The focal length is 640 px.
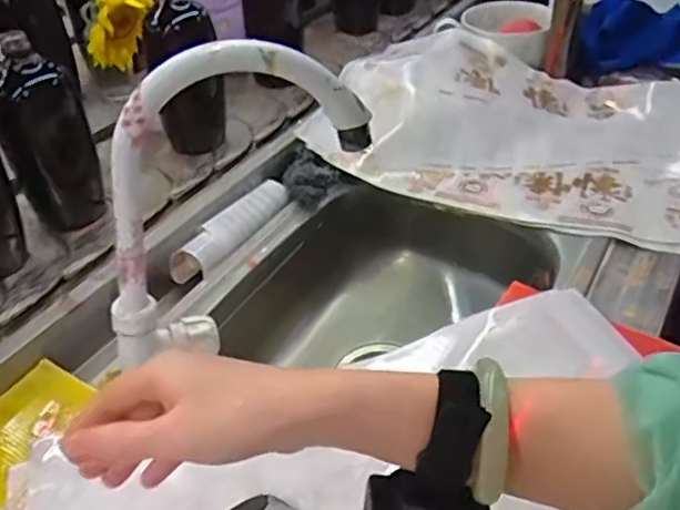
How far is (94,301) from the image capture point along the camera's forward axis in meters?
0.604

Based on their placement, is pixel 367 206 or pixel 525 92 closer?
pixel 367 206

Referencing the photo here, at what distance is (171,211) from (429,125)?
1.133 ft

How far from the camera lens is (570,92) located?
3.100ft

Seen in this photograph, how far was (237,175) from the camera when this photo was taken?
78.4 centimetres

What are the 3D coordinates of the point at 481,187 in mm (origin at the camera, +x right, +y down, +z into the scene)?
(173, -82, 785)

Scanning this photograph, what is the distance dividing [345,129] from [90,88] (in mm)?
640

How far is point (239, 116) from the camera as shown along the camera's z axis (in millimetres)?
882

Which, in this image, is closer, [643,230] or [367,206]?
[643,230]

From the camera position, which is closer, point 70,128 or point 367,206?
point 70,128

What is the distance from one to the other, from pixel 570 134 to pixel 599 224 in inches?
8.53

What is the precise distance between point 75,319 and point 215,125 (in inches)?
13.83

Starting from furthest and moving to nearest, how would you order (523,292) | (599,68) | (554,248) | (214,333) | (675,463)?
(599,68)
(554,248)
(523,292)
(214,333)
(675,463)

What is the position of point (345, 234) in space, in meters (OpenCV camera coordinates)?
(0.007, -0.026, 0.821)

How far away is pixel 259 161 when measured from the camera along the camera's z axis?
2.636ft

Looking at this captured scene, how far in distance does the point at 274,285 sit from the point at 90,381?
0.331 metres

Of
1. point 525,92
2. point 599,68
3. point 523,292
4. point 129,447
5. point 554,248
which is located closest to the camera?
point 129,447

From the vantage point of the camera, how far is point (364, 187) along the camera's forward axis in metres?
0.775

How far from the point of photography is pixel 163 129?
2.761ft

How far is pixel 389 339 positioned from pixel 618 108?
472mm

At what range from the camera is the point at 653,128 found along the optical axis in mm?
853

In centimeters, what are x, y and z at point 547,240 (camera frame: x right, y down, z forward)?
(23.4, -1.7, 72.7)

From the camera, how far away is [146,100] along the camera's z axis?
422mm
